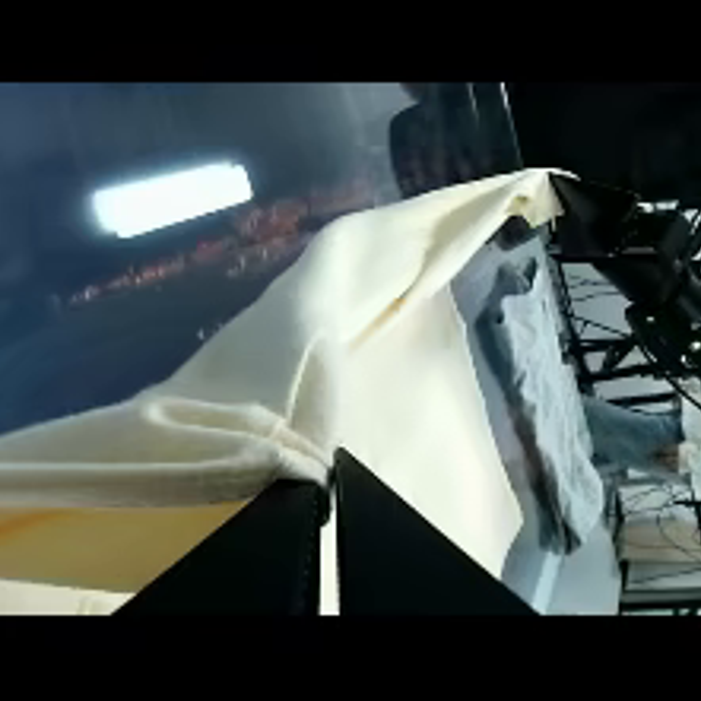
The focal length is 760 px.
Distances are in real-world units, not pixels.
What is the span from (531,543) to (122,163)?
0.676m

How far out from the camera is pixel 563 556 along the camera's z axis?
967mm

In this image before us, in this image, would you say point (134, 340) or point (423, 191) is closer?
point (134, 340)

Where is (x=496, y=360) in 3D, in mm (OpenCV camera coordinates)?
(162, 11, 853)

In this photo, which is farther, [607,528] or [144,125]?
[607,528]

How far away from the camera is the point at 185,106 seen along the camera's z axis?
1.353 feet

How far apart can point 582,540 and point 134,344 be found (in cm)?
76.5

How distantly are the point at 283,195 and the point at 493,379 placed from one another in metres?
0.422

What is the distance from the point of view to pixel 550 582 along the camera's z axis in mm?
902

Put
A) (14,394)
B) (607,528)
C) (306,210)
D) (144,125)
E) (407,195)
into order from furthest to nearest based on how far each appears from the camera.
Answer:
(607,528), (407,195), (306,210), (144,125), (14,394)

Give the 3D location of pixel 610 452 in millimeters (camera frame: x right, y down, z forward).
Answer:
(756, 296, 2235)

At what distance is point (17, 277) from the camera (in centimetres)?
29.5

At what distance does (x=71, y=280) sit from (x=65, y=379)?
0.043 metres

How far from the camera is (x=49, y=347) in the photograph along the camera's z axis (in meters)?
0.303

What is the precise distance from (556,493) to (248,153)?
0.648 metres

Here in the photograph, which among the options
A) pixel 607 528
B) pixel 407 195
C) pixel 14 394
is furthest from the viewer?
pixel 607 528

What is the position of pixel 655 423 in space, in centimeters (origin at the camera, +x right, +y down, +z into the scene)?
(87.2, 21.0, 220.7)

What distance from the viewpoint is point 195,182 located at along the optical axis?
1.338 ft

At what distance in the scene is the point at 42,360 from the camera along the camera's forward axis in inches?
11.78

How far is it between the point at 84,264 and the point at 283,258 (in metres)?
0.168

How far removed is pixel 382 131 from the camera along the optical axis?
65.2 cm

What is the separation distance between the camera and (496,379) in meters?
0.847

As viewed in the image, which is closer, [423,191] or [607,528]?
[423,191]
